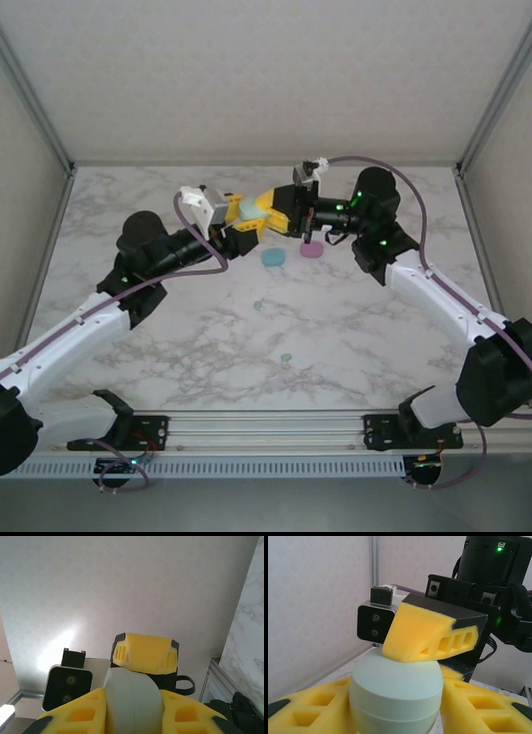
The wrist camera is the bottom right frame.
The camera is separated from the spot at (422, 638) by 3 inches.
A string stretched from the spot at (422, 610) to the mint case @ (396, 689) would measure 2 inches.
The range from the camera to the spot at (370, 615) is 7 inches.
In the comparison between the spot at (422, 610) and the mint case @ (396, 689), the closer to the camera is the mint case @ (396, 689).
